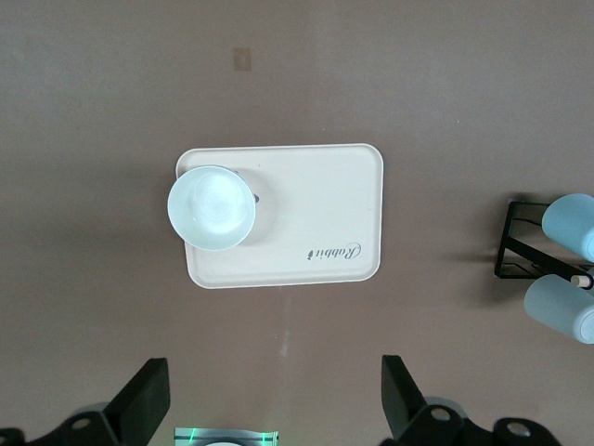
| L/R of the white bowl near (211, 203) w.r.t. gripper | Left |
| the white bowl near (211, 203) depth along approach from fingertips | 14.7 in |
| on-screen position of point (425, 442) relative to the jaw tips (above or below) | Below |
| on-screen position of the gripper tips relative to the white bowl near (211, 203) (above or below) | Below |
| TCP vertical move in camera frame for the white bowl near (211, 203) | Up |
